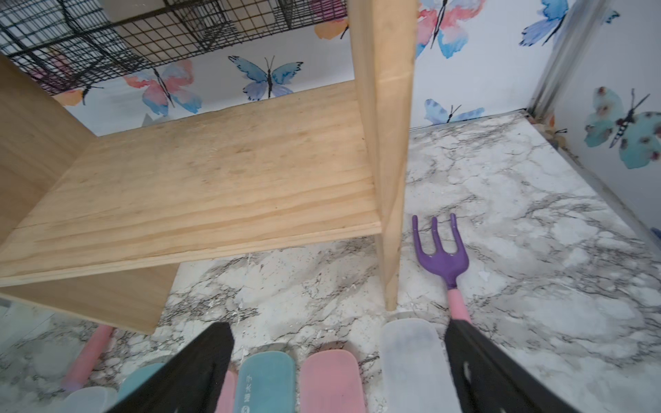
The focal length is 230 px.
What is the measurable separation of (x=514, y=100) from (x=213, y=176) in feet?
2.08

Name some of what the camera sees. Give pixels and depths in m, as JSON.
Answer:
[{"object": "purple fork", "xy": [442, 253], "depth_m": 0.353}]

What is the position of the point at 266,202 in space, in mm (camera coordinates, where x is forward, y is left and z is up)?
(201, 57, 2)

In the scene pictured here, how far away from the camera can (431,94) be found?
511mm

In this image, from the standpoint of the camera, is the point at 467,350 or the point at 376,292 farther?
the point at 376,292

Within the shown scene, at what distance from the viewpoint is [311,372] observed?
0.29 m

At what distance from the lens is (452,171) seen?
0.45m

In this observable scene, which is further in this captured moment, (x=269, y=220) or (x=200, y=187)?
(x=200, y=187)

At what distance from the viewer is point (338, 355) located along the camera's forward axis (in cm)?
29.6

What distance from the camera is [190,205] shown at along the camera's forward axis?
8.53 inches

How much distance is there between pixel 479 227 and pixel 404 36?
1.218 feet

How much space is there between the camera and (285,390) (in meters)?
0.29

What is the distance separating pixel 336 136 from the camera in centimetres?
23.9

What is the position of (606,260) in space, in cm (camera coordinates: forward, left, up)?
(31.2, -37.1, -7.0)

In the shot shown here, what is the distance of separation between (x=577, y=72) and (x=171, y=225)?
70.3 centimetres

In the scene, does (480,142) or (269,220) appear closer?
(269,220)

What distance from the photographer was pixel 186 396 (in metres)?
0.07

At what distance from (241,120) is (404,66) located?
24.7 cm
